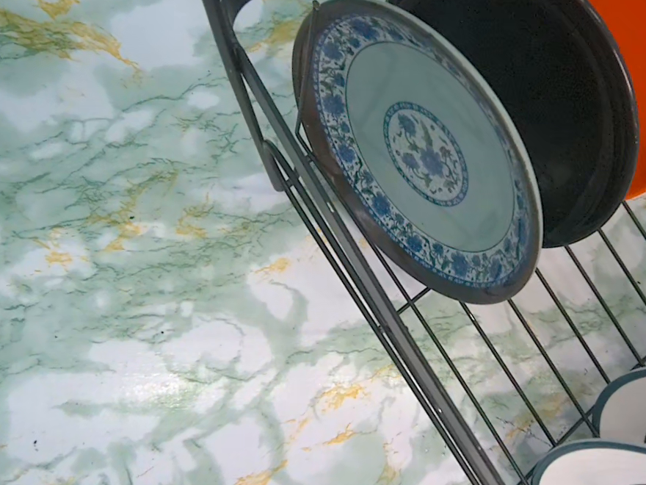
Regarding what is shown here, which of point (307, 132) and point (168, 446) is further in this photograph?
point (168, 446)

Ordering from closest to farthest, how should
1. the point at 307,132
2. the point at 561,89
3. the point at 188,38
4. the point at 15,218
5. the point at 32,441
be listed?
the point at 561,89
the point at 307,132
the point at 32,441
the point at 15,218
the point at 188,38

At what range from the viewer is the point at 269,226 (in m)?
0.312

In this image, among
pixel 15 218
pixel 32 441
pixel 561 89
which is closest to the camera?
pixel 561 89

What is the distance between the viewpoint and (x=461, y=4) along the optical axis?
0.210 m

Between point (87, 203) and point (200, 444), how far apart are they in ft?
0.478

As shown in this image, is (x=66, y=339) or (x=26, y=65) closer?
(x=66, y=339)

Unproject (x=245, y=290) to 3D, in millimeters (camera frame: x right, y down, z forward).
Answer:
(-43, 27, 303)

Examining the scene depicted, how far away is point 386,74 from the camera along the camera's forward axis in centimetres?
20.5

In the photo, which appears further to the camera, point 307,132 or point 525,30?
point 307,132

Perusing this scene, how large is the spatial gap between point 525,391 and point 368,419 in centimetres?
10.2

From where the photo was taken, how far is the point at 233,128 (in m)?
0.325

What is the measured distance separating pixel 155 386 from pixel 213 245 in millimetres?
82

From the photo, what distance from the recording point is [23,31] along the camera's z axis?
0.331 m

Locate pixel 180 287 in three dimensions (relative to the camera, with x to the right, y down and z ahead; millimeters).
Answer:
(-80, 25, 302)

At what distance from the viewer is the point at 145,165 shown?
0.317 metres

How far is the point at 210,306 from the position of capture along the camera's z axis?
30.1 centimetres

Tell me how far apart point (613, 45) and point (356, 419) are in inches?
8.69

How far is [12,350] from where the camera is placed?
11.50 inches

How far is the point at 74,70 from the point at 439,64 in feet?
0.795

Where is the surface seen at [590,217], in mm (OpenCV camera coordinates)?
(120, -11, 207)

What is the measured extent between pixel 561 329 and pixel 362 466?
0.153m

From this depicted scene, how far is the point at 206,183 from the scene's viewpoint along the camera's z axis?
0.317 meters
